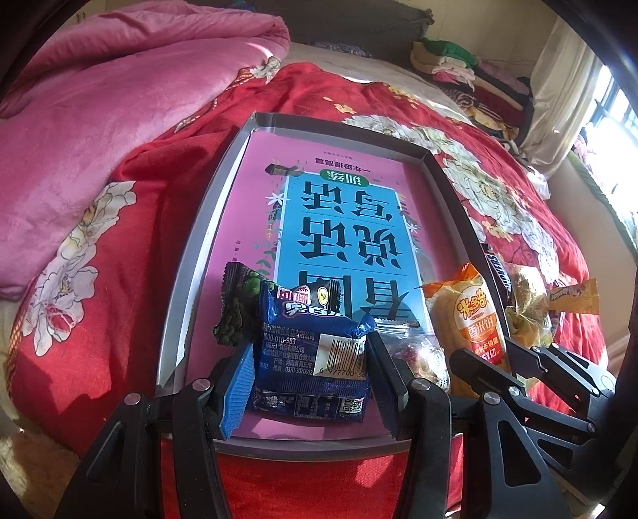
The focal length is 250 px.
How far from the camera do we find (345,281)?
0.174m

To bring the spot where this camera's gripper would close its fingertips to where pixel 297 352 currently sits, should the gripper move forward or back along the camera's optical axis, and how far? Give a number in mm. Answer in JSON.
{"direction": "back", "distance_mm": 25}

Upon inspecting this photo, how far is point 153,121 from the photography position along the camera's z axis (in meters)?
0.203

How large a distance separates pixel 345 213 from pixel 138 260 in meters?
0.177

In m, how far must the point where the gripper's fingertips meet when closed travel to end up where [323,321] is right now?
0.027

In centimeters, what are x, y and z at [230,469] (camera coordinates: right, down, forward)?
(-4.6, 10.8, 9.8)

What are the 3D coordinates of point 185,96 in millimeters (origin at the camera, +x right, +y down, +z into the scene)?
(-179, -245, 241)

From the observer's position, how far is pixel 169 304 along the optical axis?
4.39 inches

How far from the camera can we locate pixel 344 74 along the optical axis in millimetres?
599

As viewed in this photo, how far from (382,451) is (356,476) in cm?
3.5

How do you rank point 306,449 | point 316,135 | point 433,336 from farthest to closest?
point 316,135
point 433,336
point 306,449

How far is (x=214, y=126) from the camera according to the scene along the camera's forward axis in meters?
0.237

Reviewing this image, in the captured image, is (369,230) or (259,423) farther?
(369,230)

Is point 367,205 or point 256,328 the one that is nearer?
point 256,328

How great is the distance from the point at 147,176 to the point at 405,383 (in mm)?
271

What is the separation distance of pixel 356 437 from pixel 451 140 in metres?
0.536

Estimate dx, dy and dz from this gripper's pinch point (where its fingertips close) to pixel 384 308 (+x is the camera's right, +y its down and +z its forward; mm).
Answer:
(50, -10, 38)

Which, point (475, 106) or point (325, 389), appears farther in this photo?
point (475, 106)

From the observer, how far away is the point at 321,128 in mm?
255

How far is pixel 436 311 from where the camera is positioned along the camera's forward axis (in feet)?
0.483

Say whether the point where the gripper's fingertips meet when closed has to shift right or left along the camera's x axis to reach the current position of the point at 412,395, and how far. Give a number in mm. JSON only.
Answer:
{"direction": "right", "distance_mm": 34}

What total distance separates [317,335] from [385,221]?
0.145 metres

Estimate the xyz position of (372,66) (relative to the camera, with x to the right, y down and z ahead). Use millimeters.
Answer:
(285, -1016, 866)

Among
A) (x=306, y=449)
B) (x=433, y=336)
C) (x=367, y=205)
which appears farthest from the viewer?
(x=367, y=205)

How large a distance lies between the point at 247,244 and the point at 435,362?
0.146 m

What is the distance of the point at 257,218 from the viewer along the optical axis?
18.8 centimetres

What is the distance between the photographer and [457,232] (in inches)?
8.39
